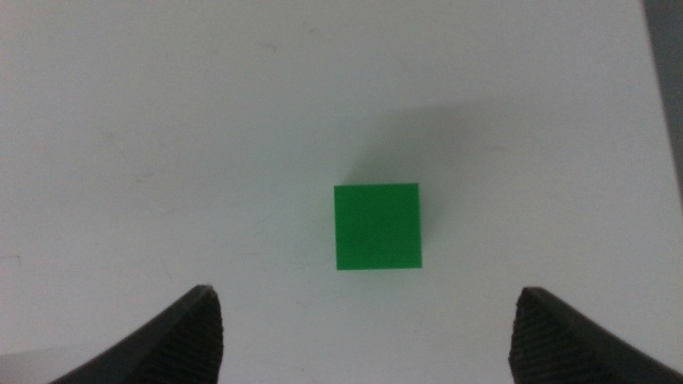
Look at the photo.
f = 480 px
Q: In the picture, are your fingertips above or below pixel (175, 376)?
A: Above.
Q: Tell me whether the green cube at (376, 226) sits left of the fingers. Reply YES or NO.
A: NO.
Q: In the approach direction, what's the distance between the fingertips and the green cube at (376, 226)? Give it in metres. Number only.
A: 0.14
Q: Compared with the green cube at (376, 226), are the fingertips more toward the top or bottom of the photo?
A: Bottom.
